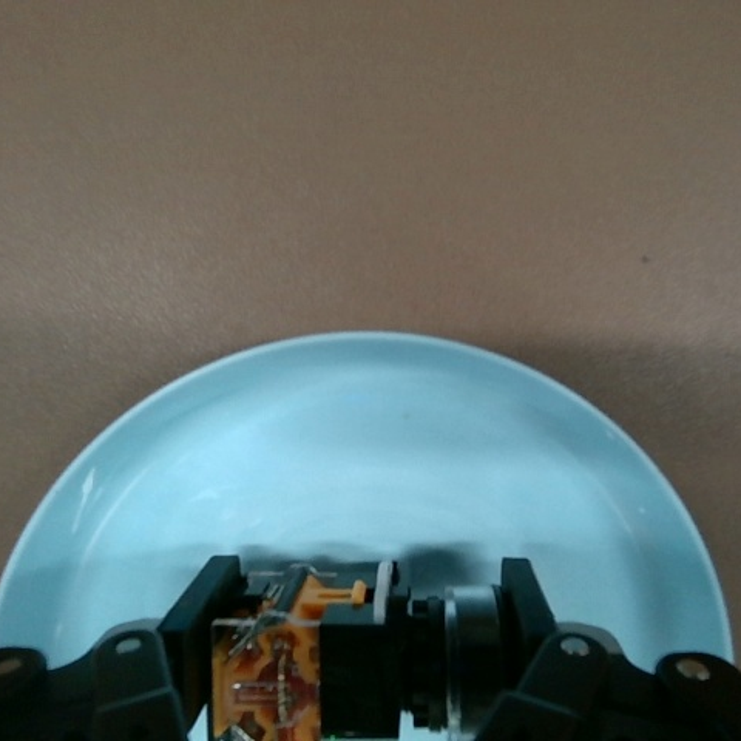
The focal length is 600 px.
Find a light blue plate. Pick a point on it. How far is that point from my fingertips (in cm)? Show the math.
Where the fingertips would meet: pixel (368, 603), depth ≈ 16.4 cm
Light blue plate: pixel (423, 451), depth ≈ 15.8 cm
Ahead = object depth - fingertip depth = 15.8 - 16.4 = -0.6 cm
Right of the fingertips ≈ 1.5 cm
Down from the fingertips ≈ -4.3 cm
Distance = √(ahead² + right² + down²) = √((-0.6)² + 1.5² + (-4.3)²) = 4.6 cm
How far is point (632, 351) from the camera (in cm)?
16.7
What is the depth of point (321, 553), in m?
0.159
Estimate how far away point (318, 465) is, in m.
0.157
